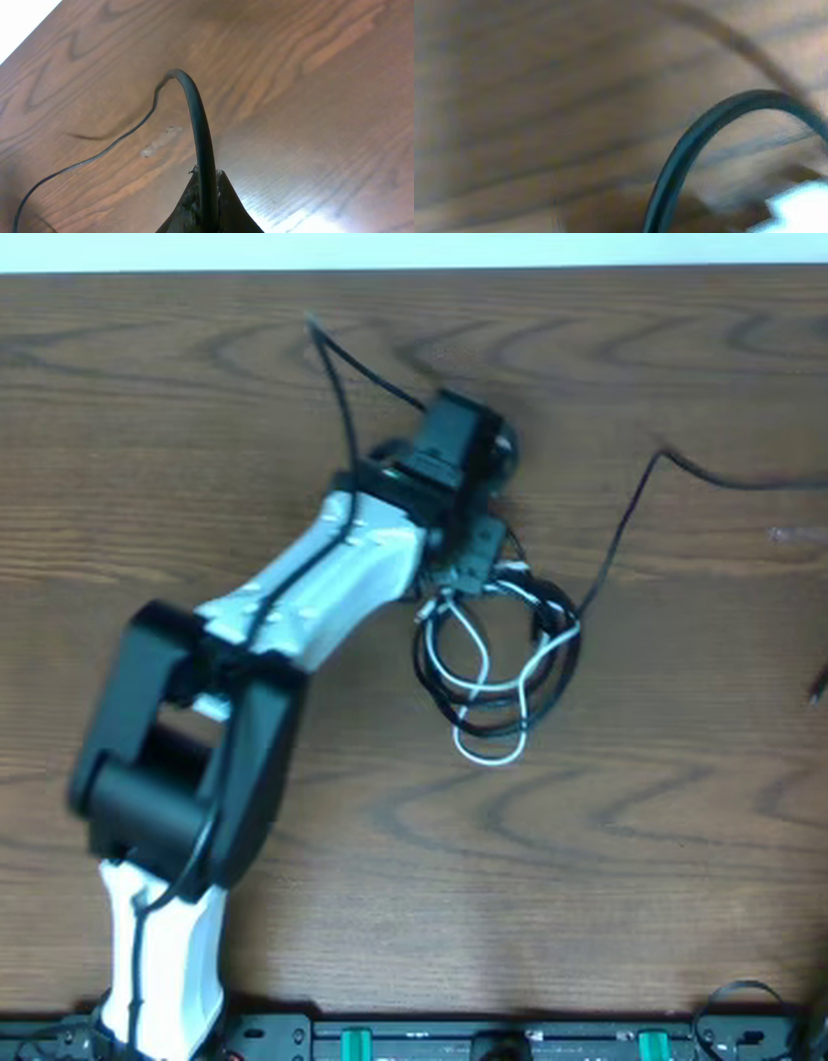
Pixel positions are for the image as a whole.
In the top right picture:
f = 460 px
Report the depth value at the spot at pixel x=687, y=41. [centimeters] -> 13.0 cm.
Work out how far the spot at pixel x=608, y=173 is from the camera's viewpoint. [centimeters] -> 13.1 cm.
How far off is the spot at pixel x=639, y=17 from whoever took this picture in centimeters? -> 13.0 cm.
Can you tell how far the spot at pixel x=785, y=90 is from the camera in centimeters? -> 12.9 cm.
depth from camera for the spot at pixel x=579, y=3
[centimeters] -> 13.0 cm.
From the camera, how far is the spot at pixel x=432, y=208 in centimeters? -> 13.2 cm.
